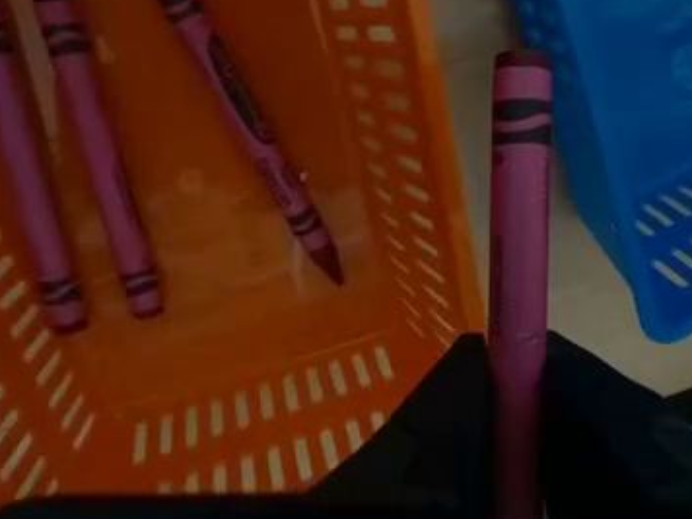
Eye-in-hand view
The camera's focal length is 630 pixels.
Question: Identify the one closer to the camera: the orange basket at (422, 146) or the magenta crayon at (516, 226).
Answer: the magenta crayon

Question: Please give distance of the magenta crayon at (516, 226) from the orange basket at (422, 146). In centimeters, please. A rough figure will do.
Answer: 5 cm

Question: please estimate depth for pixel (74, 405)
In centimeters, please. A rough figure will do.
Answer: 18 cm

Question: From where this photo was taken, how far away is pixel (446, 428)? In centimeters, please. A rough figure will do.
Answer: 7 cm

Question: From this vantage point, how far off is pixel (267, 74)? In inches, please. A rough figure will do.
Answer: 7 in

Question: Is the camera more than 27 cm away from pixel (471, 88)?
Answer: no

